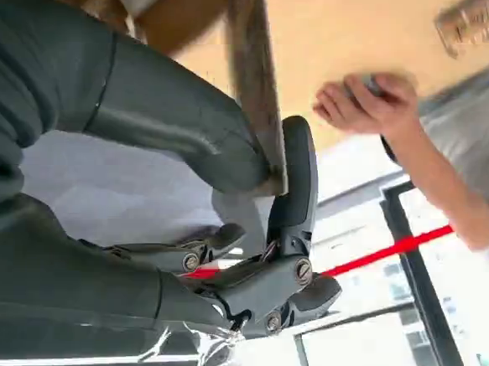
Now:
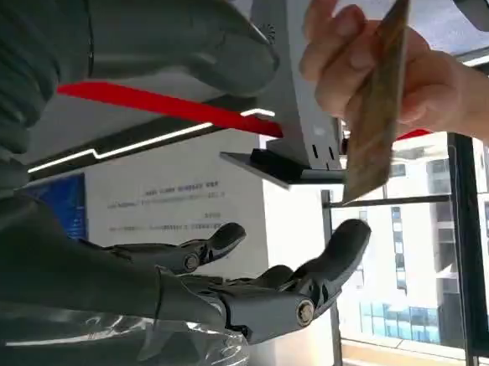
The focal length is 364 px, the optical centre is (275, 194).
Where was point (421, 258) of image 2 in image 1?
out of view
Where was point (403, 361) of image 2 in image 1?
out of view
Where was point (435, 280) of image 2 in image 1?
out of view
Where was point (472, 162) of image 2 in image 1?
[421, 265]
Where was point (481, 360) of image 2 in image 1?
out of view
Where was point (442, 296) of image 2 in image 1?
out of view
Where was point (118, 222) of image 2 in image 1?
out of view
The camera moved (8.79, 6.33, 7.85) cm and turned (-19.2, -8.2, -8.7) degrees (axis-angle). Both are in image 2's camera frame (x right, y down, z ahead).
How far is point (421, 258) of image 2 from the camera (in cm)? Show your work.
Same point in image 1: out of view, so can't triangulate
Depth by eye ≈ 346.3 cm
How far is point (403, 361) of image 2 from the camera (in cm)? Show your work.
Same point in image 1: out of view, so can't triangulate
Depth by eye ≈ 356.6 cm
